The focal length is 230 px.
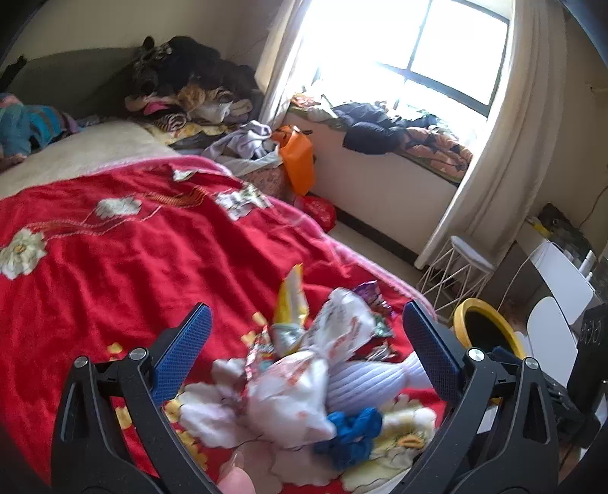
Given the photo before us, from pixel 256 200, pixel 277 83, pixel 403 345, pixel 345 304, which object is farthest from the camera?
pixel 277 83

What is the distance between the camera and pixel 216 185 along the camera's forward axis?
0.517 meters

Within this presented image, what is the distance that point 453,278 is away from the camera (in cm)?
126.7

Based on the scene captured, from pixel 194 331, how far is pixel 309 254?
0.978ft

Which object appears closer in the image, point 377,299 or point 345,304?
point 345,304

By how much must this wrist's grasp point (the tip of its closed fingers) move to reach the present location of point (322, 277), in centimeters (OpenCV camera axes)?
(2.9, 1.9, 22.3)

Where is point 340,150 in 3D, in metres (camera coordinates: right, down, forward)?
(0.252, -0.638, 1.526)

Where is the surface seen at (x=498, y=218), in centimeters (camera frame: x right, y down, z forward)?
(113.3, -13.9, 101.1)

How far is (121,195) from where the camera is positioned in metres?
0.365

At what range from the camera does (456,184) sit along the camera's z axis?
1175mm

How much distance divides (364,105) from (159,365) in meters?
1.764

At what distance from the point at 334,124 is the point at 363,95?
0.606m

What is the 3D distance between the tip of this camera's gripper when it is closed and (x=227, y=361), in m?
0.119

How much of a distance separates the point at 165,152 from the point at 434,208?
146.7cm

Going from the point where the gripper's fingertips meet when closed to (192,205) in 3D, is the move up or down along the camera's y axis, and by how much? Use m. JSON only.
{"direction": "up", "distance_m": 0.106}

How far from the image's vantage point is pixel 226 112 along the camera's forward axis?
137.0 cm

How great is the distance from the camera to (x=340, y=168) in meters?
1.577

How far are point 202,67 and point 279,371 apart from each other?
163.5 cm

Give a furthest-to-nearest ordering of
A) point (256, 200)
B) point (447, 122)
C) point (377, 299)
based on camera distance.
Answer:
point (447, 122), point (256, 200), point (377, 299)

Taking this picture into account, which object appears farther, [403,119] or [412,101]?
[412,101]

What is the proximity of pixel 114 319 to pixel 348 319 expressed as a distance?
9.67 inches

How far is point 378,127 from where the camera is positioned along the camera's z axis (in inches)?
51.04

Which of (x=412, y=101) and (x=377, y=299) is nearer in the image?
(x=377, y=299)

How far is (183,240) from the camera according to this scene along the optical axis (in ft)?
1.079

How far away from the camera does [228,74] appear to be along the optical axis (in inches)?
51.10

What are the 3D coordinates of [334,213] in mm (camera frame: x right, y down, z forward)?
(209, -200, 1611)

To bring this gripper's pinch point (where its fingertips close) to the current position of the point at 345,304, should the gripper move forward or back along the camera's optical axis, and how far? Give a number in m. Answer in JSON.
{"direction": "forward", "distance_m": 0.085}
